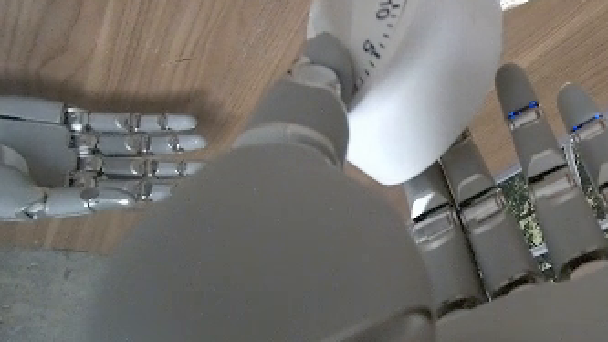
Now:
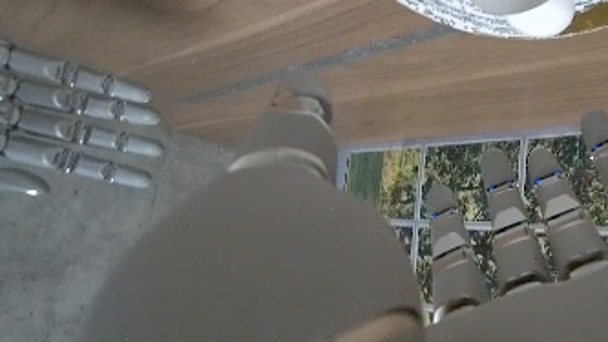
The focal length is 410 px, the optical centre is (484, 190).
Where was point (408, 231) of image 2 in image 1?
hidden
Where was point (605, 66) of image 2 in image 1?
out of view
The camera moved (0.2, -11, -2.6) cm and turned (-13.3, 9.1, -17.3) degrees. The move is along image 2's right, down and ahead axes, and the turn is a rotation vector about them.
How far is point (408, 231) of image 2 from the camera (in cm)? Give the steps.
In image 1: hidden, so can't triangulate
Estimated depth ≈ 73.2 cm
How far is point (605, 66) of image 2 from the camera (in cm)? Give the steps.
In image 1: out of view, so can't triangulate
Estimated depth ≈ 43.8 cm
